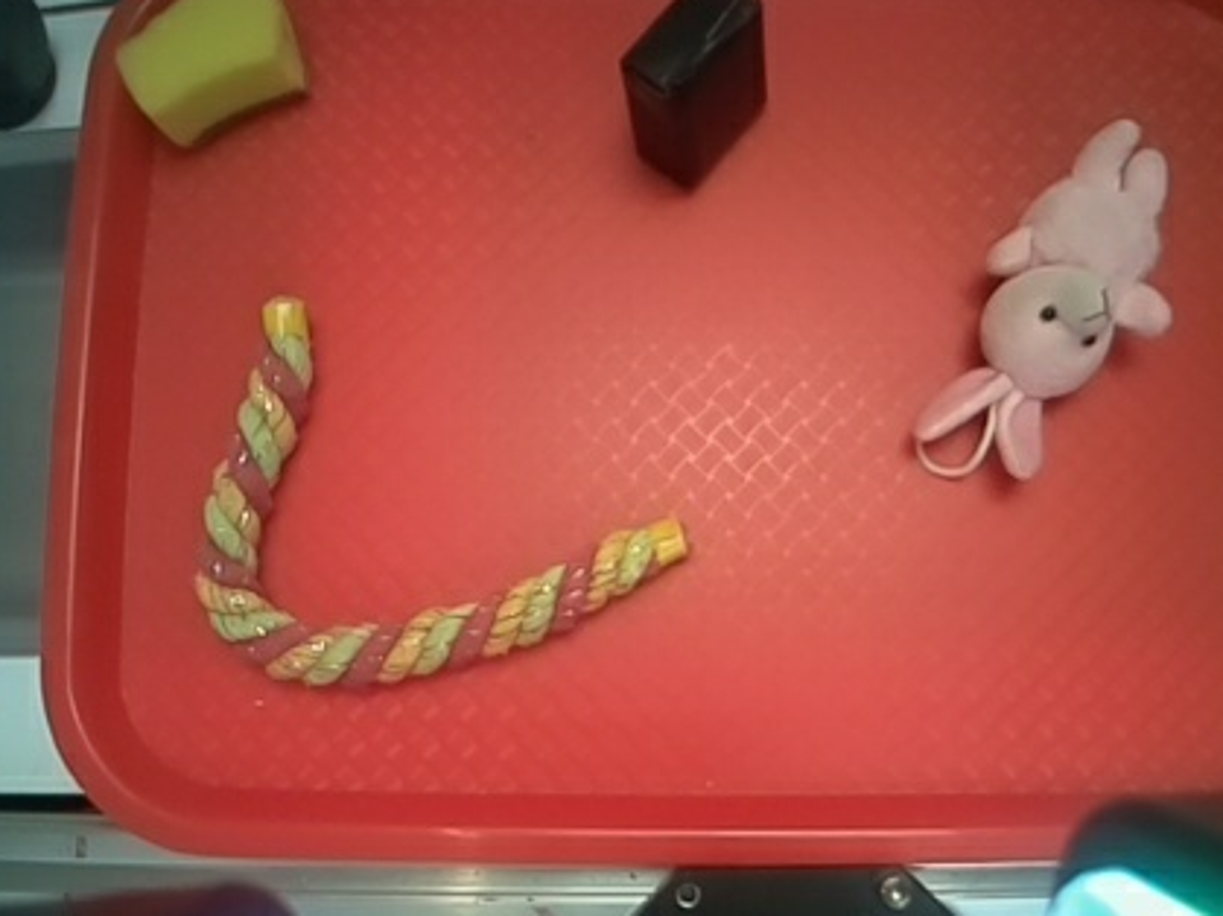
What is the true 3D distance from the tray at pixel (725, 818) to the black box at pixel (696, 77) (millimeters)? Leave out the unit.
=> 204
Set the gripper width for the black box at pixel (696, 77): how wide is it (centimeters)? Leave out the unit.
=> 5.2
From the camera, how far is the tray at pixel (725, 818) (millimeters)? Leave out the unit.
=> 275
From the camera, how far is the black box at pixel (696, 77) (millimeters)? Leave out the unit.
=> 254
